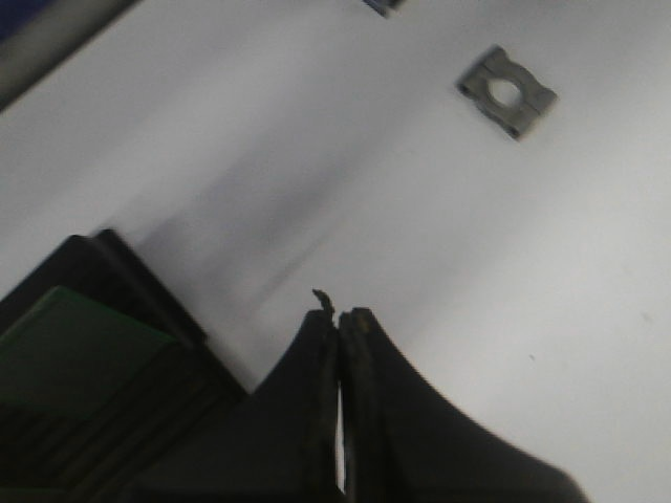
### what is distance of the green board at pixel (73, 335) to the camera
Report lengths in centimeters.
about 22.4 centimeters

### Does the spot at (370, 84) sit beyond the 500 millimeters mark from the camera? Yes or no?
no

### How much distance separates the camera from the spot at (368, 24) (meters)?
about 0.360 meters

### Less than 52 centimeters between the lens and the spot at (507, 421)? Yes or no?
yes

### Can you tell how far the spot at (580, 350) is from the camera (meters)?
about 0.300 meters

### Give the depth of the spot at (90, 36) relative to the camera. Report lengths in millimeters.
about 358 millimeters

